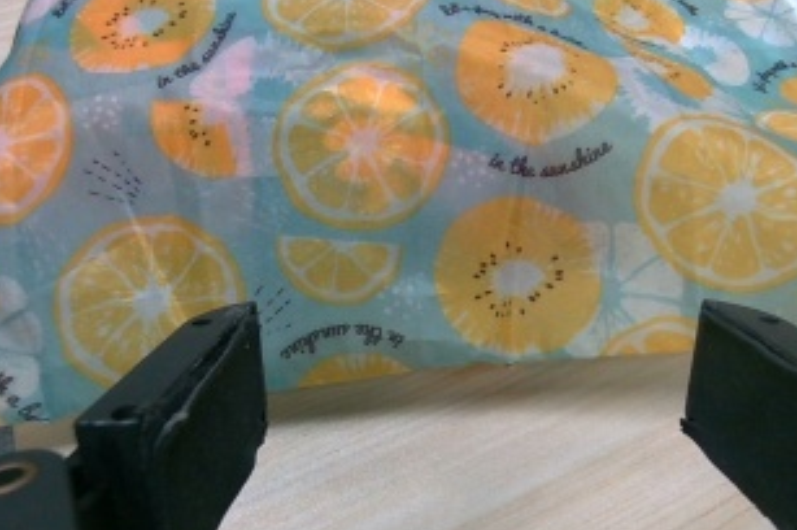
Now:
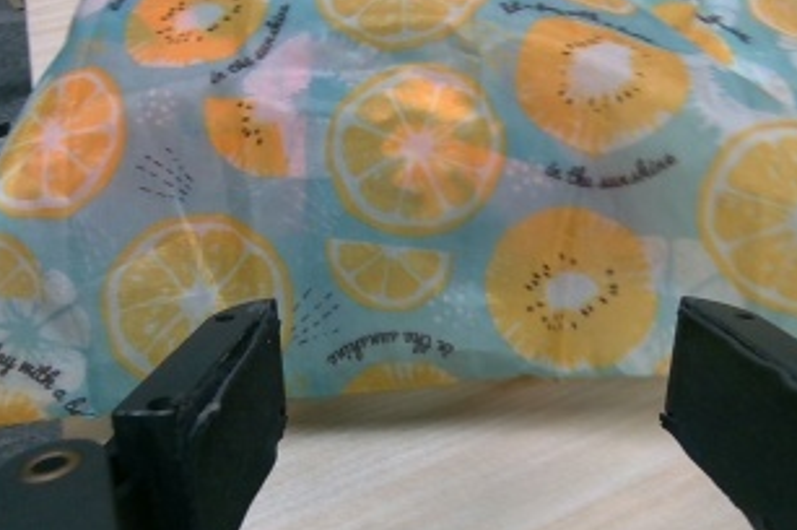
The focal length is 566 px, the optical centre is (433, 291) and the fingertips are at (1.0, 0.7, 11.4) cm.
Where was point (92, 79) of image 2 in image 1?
[36, 86]
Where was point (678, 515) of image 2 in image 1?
[625, 495]
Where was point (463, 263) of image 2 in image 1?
[412, 255]
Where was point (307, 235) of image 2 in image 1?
[257, 232]
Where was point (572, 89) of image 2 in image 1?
[511, 83]
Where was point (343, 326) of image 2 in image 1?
[296, 320]
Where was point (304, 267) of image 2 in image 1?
[255, 264]
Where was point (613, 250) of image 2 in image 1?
[557, 237]
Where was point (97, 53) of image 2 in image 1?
[41, 60]
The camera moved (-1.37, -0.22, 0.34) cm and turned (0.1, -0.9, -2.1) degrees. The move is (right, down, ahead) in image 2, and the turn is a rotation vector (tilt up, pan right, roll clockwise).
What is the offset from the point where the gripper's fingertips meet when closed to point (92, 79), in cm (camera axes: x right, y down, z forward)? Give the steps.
Match in image 1: (36, 86)
Lens distortion: small
Without the rotation = (36, 86) rotated by (-0.1, 0.9, 2.1) degrees = (57, 75)
Shift in x = 57 - 92 = -35 px
Pixels from centre = 57 - 433 = -376 px
Depth = (focal length * move right - pixels from centre * move ahead) / shift = (566 * (-1.37) - (-376) * 0.34) / (-35) = (-775.42 - (-127.84)) / (-35) = -647.58 / (-35) = 18.5 cm
Right of the camera ≈ -11.3 cm
Down from the camera ≈ -7.0 cm
From the fingertips = (right, down, depth) - fingertips = (-11.3, -7.0, 18.5) - (1.0, 0.7, 11.4) = (-12.3, -7.7, 7.1) cm
Would closing now pinch that exact spot? no
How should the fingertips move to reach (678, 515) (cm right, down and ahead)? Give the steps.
Match in image 1: (625, 495)
Lens distortion: small
Without the rotation = (625, 495) rotated by (-0.1, 0.9, 2.1) degrees = (627, 504)
Shift in x = 627 - 678 = -51 px
Pixels from centre = 627 - 433 = 194 px
Depth = (focal length * move right - pixels from centre * move ahead) / shift = (566 * (-1.37) - 194 * 0.34) / (-51) = (-775.42 - 65.96) / (-51) = -841.38 / (-51) = 16.5 cm
Right of the camera = (x - centre x) * depth / focal length = (678 - 433) * 16.5 / 566 = 7.1 cm
Down from the camera = (y - centre y) * depth / focal length = (515 - 291) * 16.5 / 566 = 6.5 cm
From the fingertips = (right, down, depth) - fingertips = (7.1, 6.5, 16.5) - (1.0, 0.7, 11.4) = (6.1, 5.8, 5.1) cm
Would closing now pinch that exact spot? no
